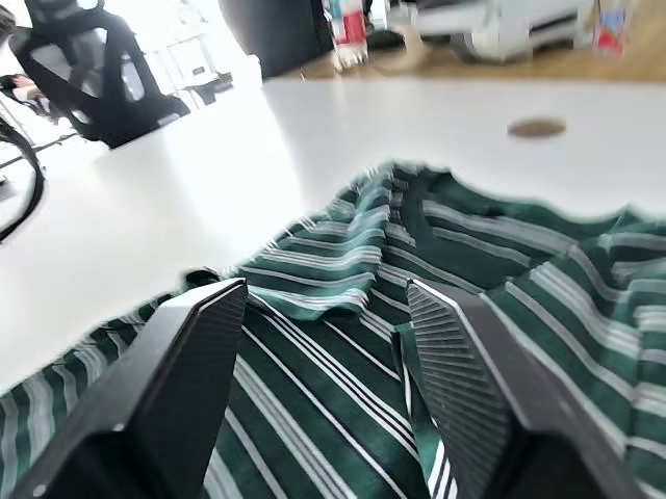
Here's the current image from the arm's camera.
Where along the depth axis is pixel (425,463), counting from the camera?

Roughly 13.3 cm.

is pixel (520,325) behind pixel (341,47) depth-wise

No.

need distance pixel (311,389) to pixel (535,322)

Roughly 12.1 cm.

Which is the far one, pixel (188,155) or pixel (535,322)?

Pixel (188,155).

Given pixel (405,125) and pixel (311,389), return the one closer to the camera.

Pixel (311,389).

